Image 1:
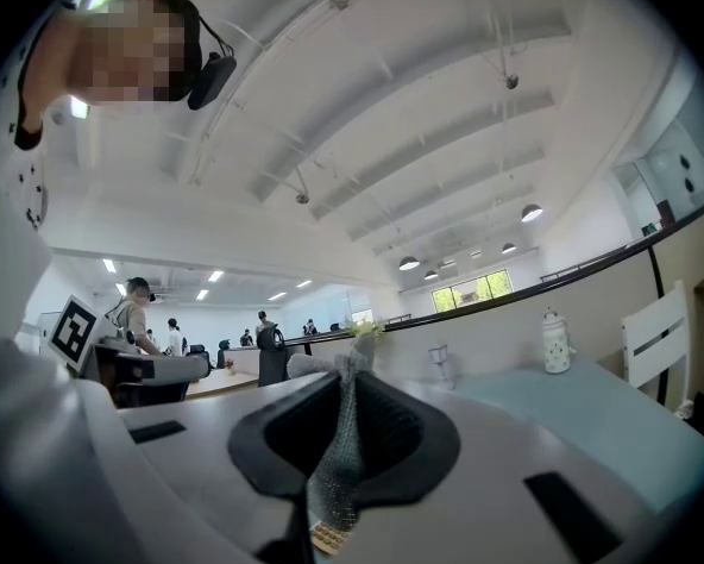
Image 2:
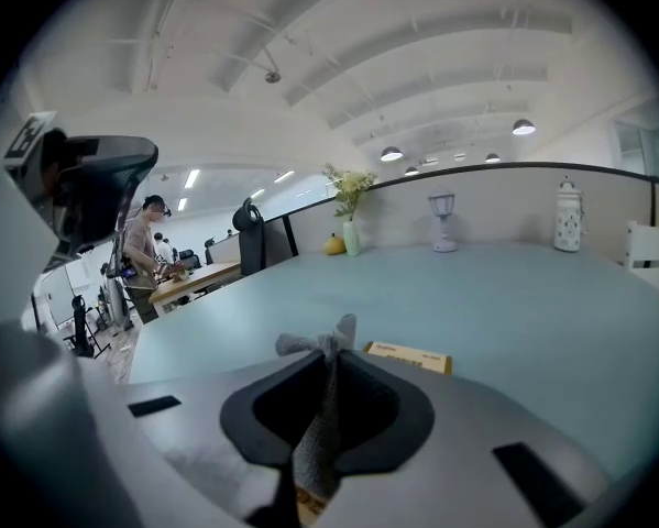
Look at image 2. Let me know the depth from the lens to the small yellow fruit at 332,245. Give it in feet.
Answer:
2.2
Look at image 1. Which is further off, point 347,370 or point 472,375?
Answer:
point 472,375
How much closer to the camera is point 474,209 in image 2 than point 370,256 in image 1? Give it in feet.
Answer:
17.4
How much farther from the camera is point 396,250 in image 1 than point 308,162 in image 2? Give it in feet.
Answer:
8.7
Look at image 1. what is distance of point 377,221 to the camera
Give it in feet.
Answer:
15.4
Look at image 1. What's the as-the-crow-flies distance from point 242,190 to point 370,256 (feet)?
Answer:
13.3
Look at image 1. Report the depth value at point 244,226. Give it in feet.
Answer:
8.5
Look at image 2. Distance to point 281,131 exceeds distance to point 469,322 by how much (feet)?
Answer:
8.2
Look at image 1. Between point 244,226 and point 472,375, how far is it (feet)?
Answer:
10.6
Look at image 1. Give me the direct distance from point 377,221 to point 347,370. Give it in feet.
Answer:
16.2
